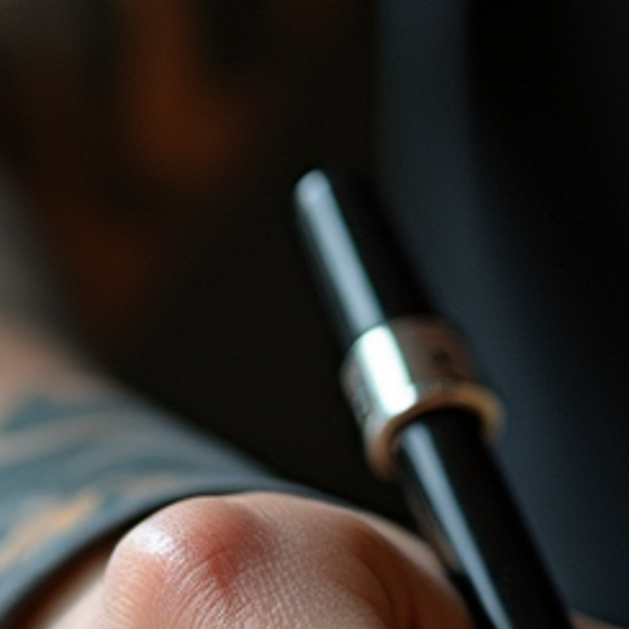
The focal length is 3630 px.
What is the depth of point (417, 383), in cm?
37.0
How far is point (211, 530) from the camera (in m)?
0.342
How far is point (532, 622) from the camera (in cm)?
35.3
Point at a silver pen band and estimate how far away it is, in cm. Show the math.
Pixel: (412, 383)
Opposite edges: (350, 401), (468, 360)
Span in pixels = sqrt((468 - 350)**2 + (401 - 360)**2) = 125 px
Real span ~ 1.3 cm
Depth = focal length * real span / span in pixels = 3630 * 1.3 / 125 = 37.8 cm
